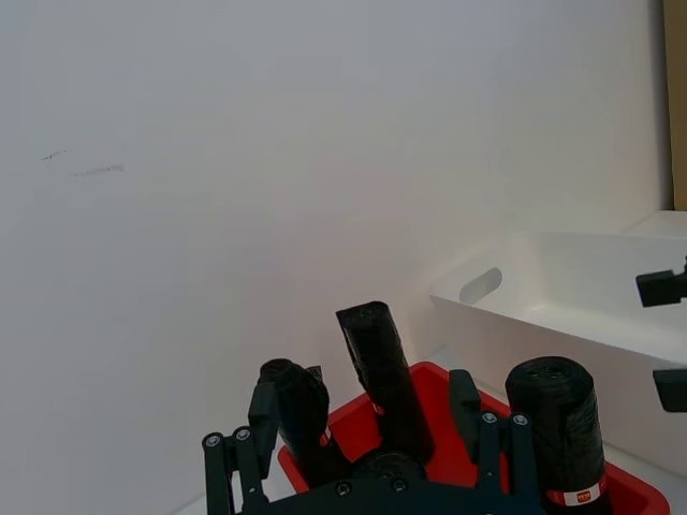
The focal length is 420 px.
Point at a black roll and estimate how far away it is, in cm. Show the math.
Position in the image: (368, 326)
Edges: (366, 392), (411, 377)
Size in pixels = sqrt((411 - 366)**2 + (392 - 377)**2) = 47 px
True size ~ 4.4 cm
Depth = focal length * true size / size in pixels = 420 * 4.4 / 47 = 39.3 cm
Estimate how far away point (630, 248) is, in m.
0.47
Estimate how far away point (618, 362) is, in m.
0.32
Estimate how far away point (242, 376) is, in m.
0.46
